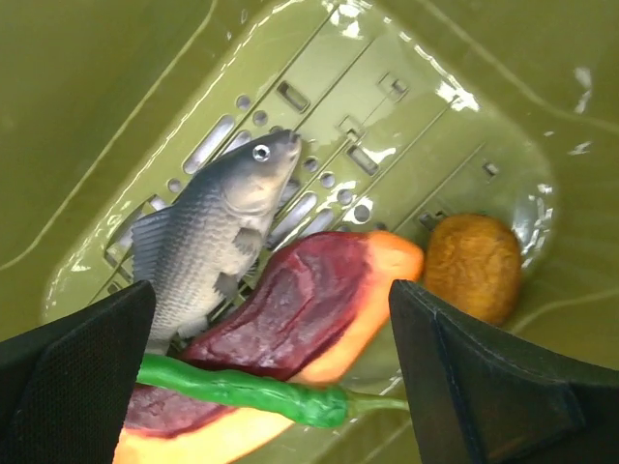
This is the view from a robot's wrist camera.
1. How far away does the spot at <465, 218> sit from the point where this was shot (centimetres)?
24.3
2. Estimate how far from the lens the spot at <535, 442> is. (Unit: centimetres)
6.5
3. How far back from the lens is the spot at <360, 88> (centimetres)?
27.4
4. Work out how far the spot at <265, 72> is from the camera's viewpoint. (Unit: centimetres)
28.4
